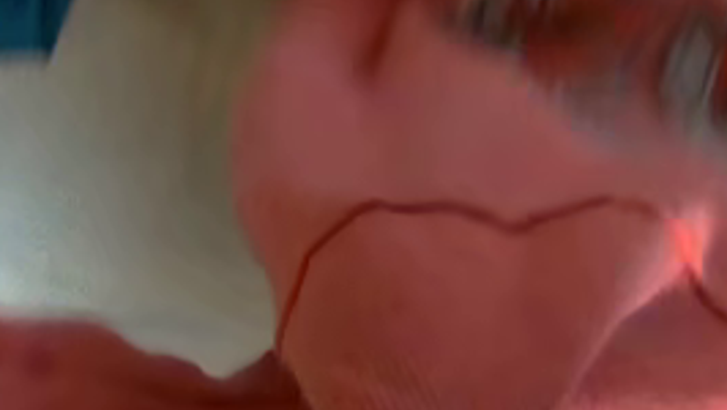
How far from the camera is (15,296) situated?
336mm

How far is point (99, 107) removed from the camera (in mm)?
332

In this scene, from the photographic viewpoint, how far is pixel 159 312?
0.354m

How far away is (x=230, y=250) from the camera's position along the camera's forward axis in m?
0.358

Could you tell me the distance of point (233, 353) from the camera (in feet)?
1.204

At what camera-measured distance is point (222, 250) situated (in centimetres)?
35.7

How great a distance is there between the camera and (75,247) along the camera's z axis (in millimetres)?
339

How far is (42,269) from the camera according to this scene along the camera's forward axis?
33.7cm

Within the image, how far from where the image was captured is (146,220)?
13.59 inches
